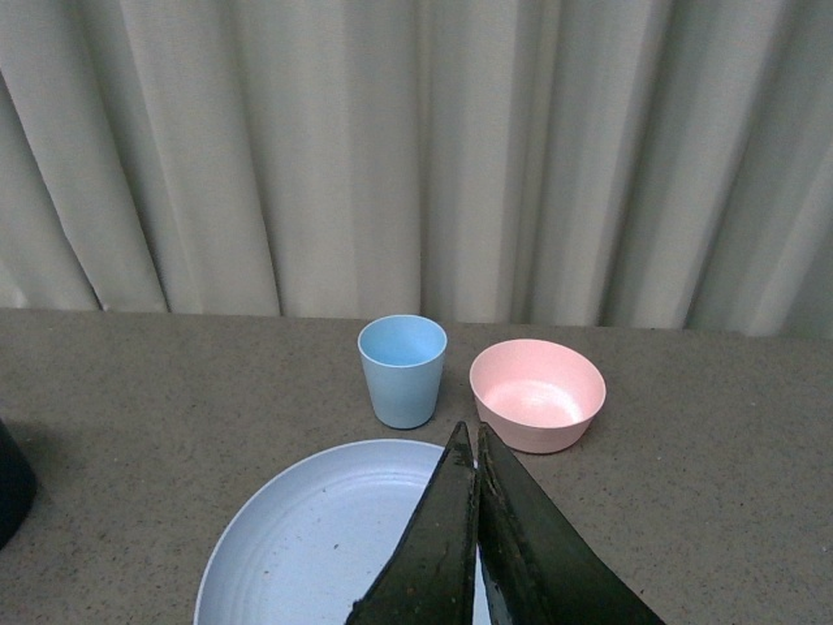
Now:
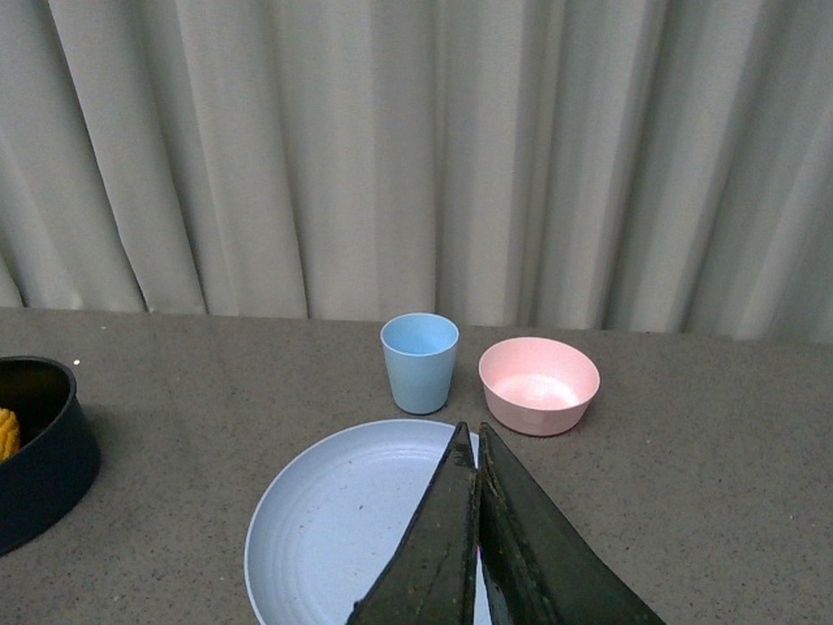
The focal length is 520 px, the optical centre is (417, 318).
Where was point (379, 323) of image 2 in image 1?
[359, 321]
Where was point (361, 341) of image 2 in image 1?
[338, 342]
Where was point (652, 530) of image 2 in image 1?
[669, 568]
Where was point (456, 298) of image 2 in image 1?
[443, 293]
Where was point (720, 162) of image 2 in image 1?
[738, 141]
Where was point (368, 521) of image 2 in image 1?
[344, 564]
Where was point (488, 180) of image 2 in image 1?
[479, 162]
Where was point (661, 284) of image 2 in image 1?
[668, 276]
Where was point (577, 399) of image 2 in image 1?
[579, 409]
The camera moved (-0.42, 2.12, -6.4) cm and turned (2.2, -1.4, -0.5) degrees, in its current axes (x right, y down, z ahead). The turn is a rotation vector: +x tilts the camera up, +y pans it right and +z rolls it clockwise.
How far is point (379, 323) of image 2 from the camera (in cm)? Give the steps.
Match in image 1: (359, 321)
Lens distortion: small
Without the rotation = (359, 321) rotated by (-2.2, 1.4, 0.5) degrees = (372, 341)
Parallax in y = 341 − 323 = 18 px
Pixels from centre = 341 − 318 = 23 px
Depth = (focal length × move down − pixels from centre × move ahead) ÷ parallax = (520 × 2.12 − 23 × (-6.4)) ÷ 18 = (1102.4 − (-147.2)) ÷ 18 = 1249.6 ÷ 18 = 69.4 cm
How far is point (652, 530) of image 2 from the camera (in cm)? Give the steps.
Match in image 1: (669, 568)
Lens distortion: small
Without the rotation = (669, 568) rotated by (-2.2, 1.4, 0.5) degrees = (688, 599)
Parallax in y = 599 − 530 = 69 px
Pixels from centre = 599 − 318 = 281 px
Depth = (focal length × move down − pixels from centre × move ahead) ÷ parallax = (520 × 2.12 − 281 × (-6.4)) ÷ 69 = (1102.4 − (-1798.4)) ÷ 69 = 2900.8 ÷ 69 = 42.0 cm
